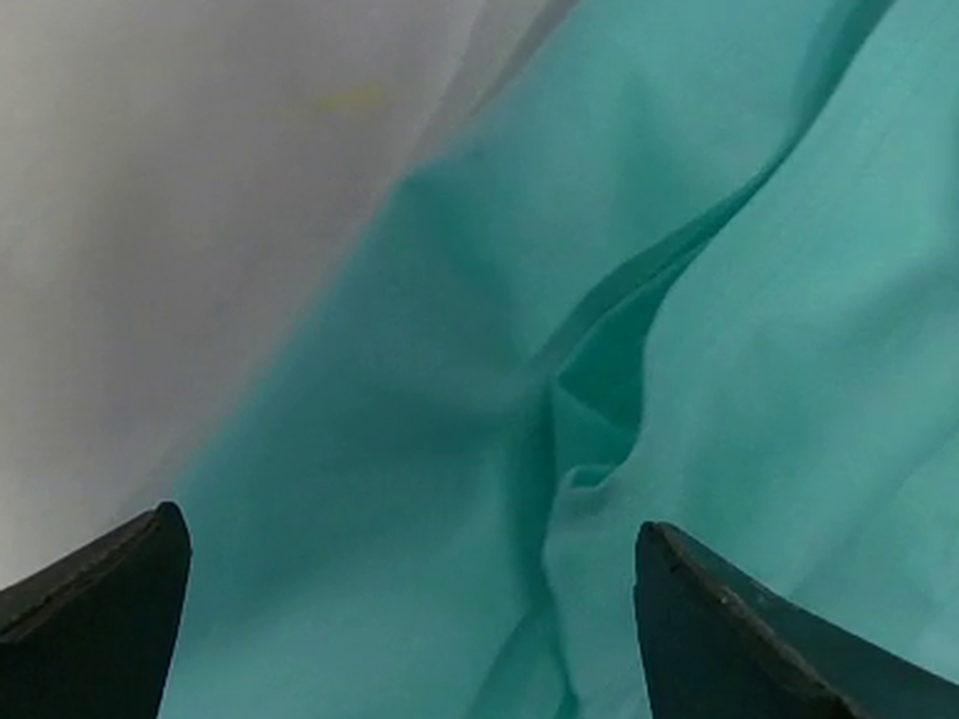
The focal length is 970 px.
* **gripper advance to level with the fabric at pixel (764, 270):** 5.4 cm
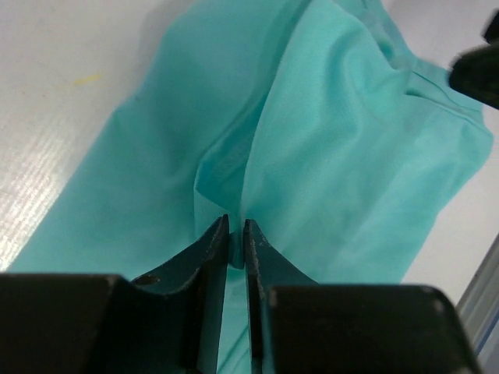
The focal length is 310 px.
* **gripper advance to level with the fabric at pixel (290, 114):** 5.5 cm
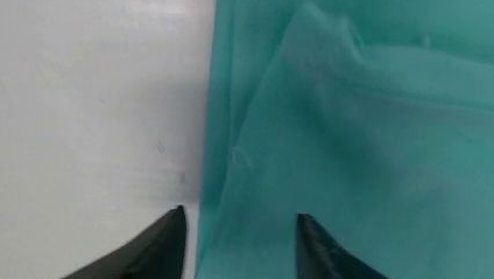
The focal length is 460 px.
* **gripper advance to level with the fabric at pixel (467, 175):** 2.6 cm
